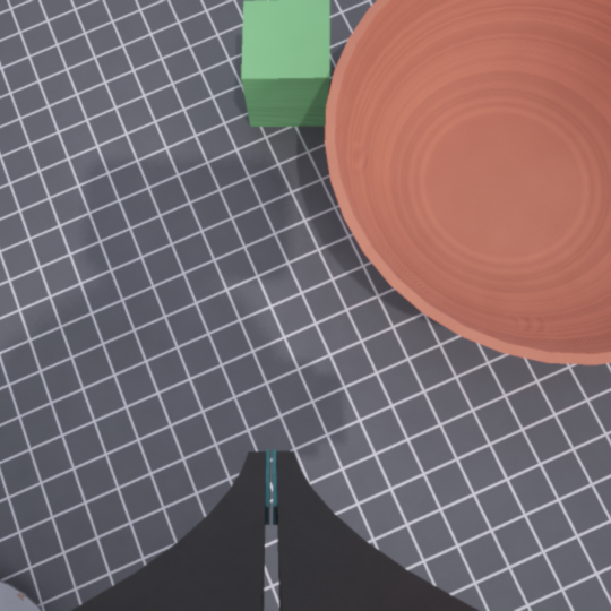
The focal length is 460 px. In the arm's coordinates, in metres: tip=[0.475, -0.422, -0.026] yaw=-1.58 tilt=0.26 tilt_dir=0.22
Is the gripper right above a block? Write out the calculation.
Block: pixel (286, 62)
Where the gripper would land: (276, 443)
Error right in the image: about 0.006 m
Error up in the image: about 0.131 m
Image right, in the arm's axes = (cos(yaw), sin(yaw)) = (cos(-1.58), sin(-1.58)) = (-0.009, -1.000)
Image up, in the arm's axes = (-sin(yaw), cos(yaw)) = (1.000, -0.009)
Move = error right * image right + error up * image up = 0.006 * (-0.009, -1.000) + 0.131 * (1.000, -0.009) = (0.131, -0.007) m
Goal = tip + move = (0.475, -0.422) + (0.131, -0.007) = (0.606, -0.429) m
Length of the move = sqrt(0.131^2 + (-0.007)^2) = 0.131 m
Lined up (within 0.02 m)? 0.131 >= 0.02, so no
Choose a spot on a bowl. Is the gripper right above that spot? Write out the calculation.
Bowl: pixel (521, 169)
Where the gripper would land: (276, 443)
Error right in the image: about 0.094 m
Error up in the image: about 0.103 m
Image right, in the arm's axes = (cos(yaw), sin(yaw)) = (cos(-1.58), sin(-1.58)) = (-0.009, -1.000)
Image up, in the arm's axes = (-sin(yaw), cos(yaw)) = (1.000, -0.009)
Move = error right * image right + error up * image up = 0.094 * (-0.009, -1.000) + 0.103 * (1.000, -0.009) = (0.102, -0.095) m
Goal = tip + move = (0.475, -0.422) + (0.102, -0.095) = (0.577, -0.517) m
Length of the move = sqrt(0.102^2 + (-0.095)^2) = 0.139 m
Lined up (within 0.02 m)? 0.139 >= 0.02, so no
